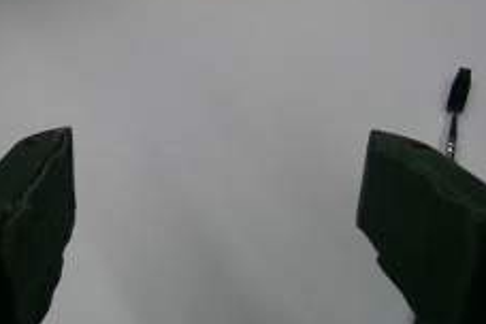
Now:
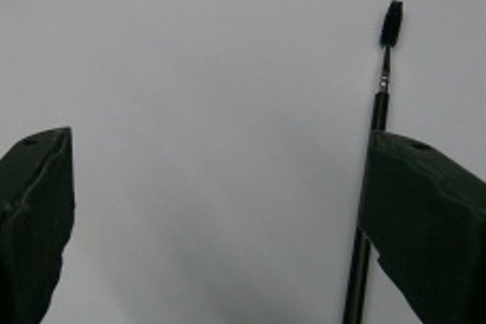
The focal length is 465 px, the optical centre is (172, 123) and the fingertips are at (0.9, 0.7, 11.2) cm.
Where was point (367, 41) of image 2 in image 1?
[433, 105]
